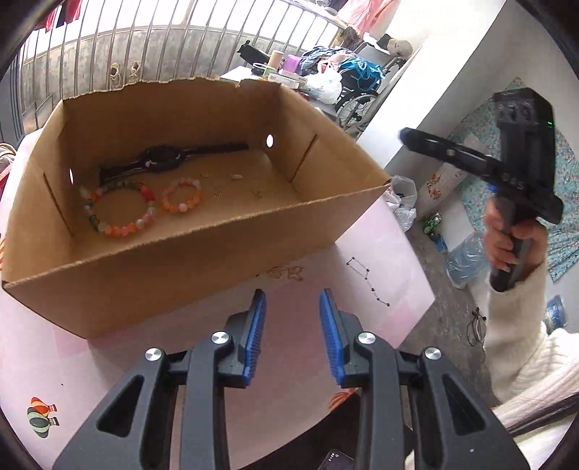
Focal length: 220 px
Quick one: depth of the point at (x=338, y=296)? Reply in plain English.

About 0.23 meters.

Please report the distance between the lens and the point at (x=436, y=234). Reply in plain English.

Around 1.48 meters.

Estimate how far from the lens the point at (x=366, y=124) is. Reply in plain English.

About 1.49 meters.

